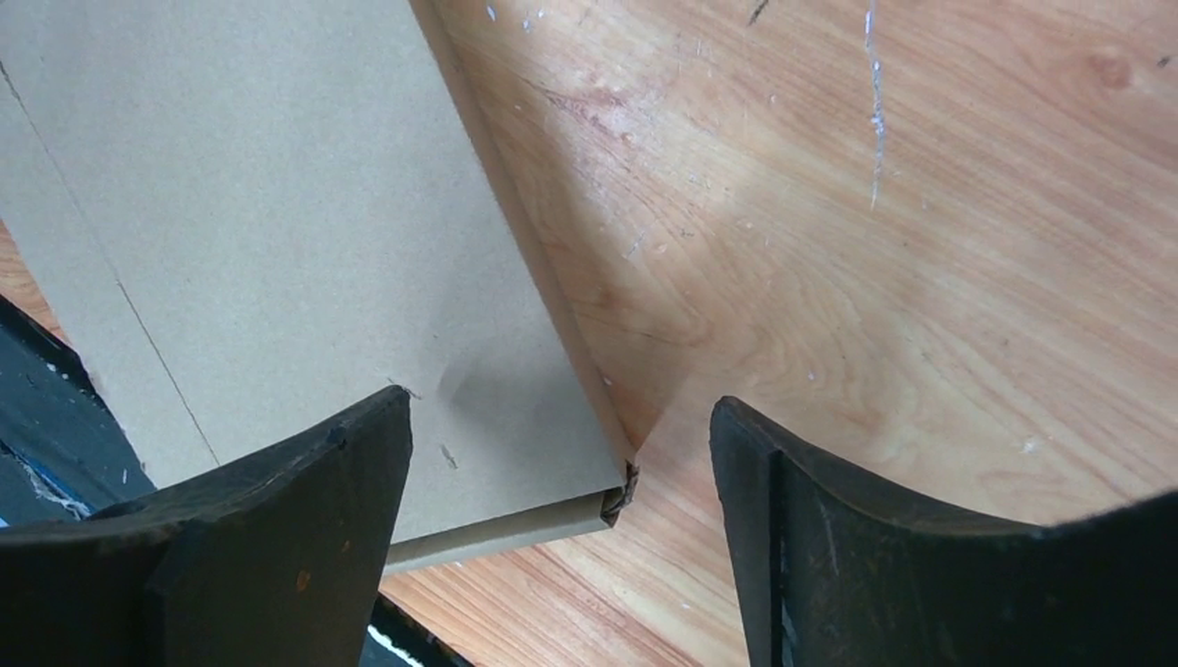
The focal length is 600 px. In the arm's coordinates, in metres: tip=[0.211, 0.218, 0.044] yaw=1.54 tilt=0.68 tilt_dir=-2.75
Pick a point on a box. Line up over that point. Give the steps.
Box: at (263, 207)
Going straight down, the gripper lands at: (566, 395)
Error right in the image ~ -0.086 m
Error up in the image ~ 0.047 m
Image right, in the arm's axes = (cos(yaw), sin(yaw)) = (cos(1.54), sin(1.54)) = (0.031, 1.000)
Image up, in the arm's axes = (-sin(yaw), cos(yaw)) = (-1.000, 0.031)
Move = error right * image right + error up * image up = -0.086 * (0.031, 1.000) + 0.047 * (-1.000, 0.031) = (-0.050, -0.085) m
New position = tip + move = (0.211, 0.218) + (-0.050, -0.085) = (0.161, 0.133) m
Distance to move = sqrt((-0.050)**2 + (-0.085)**2) = 0.099 m
Lined up already (within 0.02 m)? 0.099 >= 0.02, so no
